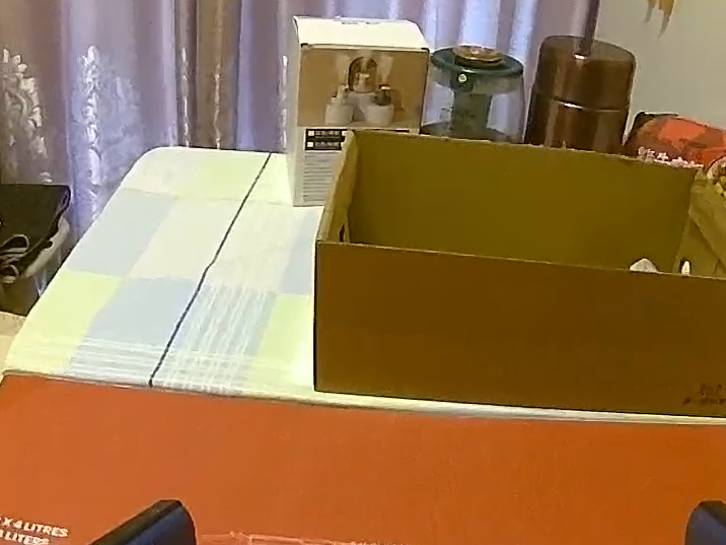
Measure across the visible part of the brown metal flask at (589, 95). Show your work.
Actual size ≈ 10.9 cm
Edges: (532, 86), (630, 102)
Size in the image = √((630 − 532)² + (102 − 86)²) = 99 px
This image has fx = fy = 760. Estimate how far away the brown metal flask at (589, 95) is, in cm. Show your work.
Depth = focal length × actual size ÷ size in the image = 760 × 10.9 ÷ 99 = 83.7 cm
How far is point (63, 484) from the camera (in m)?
0.448
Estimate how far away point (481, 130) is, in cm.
78.0
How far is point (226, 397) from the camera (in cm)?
54.3
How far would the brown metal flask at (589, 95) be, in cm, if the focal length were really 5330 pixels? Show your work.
Depth = focal length × actual size ÷ size in the image = 5330 × 10.9 ÷ 99 = 586.8 cm
